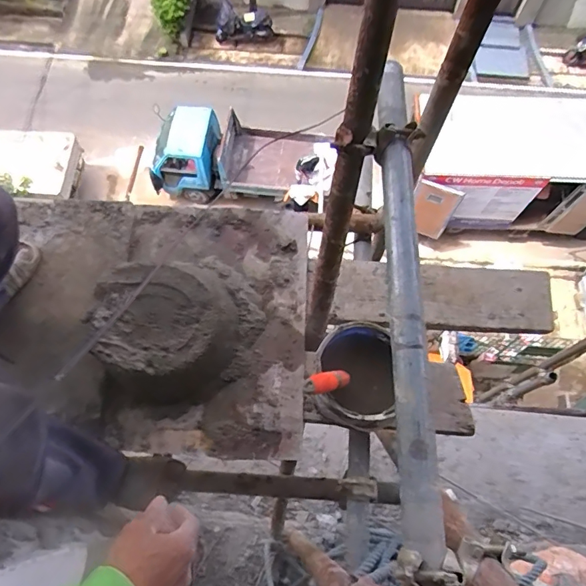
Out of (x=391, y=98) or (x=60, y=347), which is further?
(x=60, y=347)

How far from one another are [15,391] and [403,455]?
1.765 feet

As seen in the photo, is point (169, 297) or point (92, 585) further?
point (169, 297)

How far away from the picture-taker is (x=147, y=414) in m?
0.949

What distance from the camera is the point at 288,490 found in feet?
3.333

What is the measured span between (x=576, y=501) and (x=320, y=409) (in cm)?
150.7

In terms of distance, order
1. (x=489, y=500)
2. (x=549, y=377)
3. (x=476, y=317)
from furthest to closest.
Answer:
(x=549, y=377)
(x=489, y=500)
(x=476, y=317)

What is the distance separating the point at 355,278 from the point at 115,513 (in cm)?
79.4

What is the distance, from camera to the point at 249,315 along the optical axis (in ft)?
3.399

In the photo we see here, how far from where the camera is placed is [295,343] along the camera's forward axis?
1027 millimetres

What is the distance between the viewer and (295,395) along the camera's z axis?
38.85 inches

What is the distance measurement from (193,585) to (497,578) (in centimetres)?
151.2

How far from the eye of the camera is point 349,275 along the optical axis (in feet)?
3.600

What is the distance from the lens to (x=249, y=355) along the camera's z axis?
39.62 inches

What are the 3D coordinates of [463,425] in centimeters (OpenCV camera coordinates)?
(36.2, 28.1, 97.9)

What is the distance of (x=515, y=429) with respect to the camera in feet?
6.276

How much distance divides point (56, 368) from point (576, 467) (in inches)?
77.70

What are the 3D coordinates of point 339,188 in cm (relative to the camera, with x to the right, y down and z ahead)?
(8.0, -18.1, 81.0)

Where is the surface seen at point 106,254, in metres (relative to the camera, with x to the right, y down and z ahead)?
(-0.424, -0.087, 1.047)

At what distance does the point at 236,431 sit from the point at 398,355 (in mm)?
457

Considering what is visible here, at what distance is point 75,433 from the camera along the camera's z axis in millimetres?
897

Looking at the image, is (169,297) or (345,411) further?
(169,297)

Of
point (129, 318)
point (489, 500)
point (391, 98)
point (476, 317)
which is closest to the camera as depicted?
point (391, 98)
